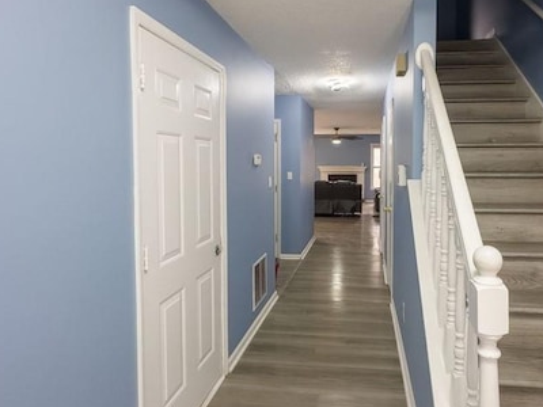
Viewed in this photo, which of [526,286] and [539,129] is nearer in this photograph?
[526,286]

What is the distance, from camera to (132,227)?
1.51m

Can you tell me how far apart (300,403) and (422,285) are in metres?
1.15

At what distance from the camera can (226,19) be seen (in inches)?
87.9

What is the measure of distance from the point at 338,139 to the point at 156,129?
10.0 meters

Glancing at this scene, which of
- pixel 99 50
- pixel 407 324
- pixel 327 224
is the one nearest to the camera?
pixel 99 50

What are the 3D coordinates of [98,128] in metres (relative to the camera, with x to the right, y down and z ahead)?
(-0.58, -0.28, 1.30)

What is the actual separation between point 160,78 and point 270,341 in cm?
220

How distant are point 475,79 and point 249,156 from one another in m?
2.00

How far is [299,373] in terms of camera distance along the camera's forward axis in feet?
8.04

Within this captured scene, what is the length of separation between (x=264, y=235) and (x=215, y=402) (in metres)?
1.45

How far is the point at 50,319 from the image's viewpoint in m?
1.17

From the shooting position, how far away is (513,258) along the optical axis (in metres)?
1.48

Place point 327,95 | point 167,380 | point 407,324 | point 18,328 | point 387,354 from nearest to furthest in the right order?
1. point 18,328
2. point 167,380
3. point 407,324
4. point 387,354
5. point 327,95

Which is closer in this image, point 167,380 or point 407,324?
point 167,380

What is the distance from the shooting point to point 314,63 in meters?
3.09

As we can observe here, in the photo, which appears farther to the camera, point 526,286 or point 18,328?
point 526,286

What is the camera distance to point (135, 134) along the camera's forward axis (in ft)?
4.82

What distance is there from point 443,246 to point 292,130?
389 centimetres

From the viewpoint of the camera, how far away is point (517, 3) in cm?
241

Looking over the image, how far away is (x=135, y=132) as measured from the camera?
1467 millimetres

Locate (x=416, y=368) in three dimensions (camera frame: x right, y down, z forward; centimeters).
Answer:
(80, 88, 182)

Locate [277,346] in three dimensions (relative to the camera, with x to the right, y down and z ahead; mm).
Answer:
(90, 1111, 2838)
